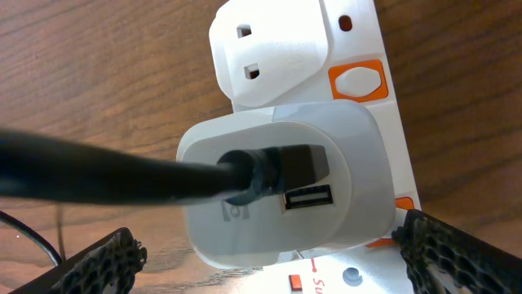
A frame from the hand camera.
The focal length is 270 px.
> How far are the tips of the gripper jaws from the white adapter at pixel column 250, row 235? Measure in metres. Digits only.
0.02
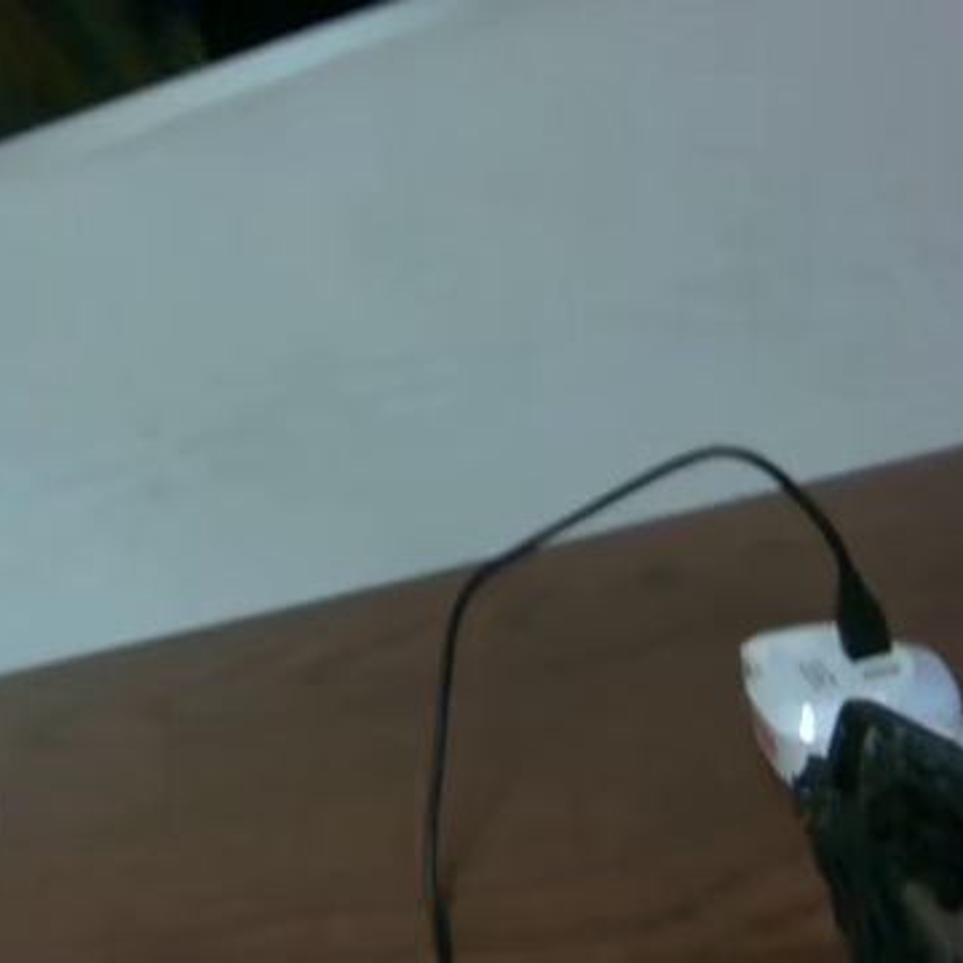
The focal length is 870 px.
> How far are the tips of the gripper jaws from the white adapter? Measure in metres. Digits only.
0.29
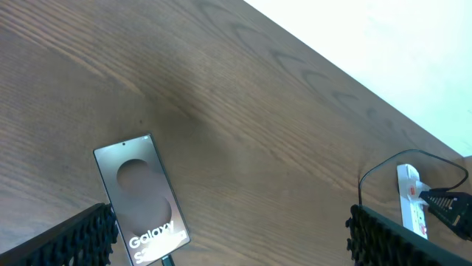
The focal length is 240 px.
> How far are the tips of the gripper jaws from the phone? Measure in metres. Digits only.
0.26
